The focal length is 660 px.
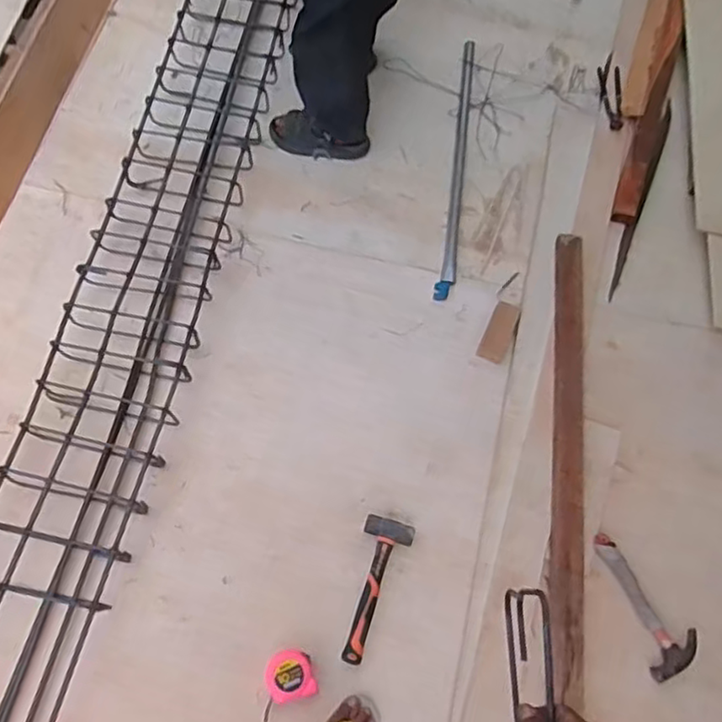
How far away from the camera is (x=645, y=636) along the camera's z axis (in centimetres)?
136.6

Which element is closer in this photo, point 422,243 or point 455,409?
point 455,409

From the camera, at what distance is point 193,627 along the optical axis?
4.475 ft

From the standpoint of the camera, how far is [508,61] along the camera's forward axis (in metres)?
2.03

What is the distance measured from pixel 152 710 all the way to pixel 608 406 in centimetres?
119.0

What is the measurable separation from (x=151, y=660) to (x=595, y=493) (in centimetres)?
101.7

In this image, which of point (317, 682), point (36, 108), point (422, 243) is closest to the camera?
point (317, 682)

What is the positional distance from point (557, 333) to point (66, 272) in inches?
47.75

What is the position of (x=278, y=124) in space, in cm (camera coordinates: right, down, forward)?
(-23.2, -66.3, 185.6)

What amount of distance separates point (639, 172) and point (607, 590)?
3.667ft

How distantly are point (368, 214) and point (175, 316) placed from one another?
57.7 centimetres

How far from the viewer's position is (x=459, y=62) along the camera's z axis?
6.599 feet

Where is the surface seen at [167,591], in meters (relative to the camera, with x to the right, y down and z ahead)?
(-0.401, 0.478, 1.377)

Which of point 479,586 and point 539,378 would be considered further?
point 539,378

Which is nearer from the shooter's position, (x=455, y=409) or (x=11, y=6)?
(x=455, y=409)

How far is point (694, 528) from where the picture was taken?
145.1 centimetres

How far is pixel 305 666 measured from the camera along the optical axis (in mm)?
1295

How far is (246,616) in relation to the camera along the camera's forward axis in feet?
4.52

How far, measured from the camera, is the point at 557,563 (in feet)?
4.58

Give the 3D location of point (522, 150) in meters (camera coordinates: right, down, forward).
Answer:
(0.460, -0.599, 1.886)

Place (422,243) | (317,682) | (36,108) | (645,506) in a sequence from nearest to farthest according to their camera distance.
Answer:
(317,682) < (645,506) < (422,243) < (36,108)

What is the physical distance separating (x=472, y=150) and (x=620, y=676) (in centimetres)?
136.3

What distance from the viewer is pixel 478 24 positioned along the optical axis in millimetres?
2085
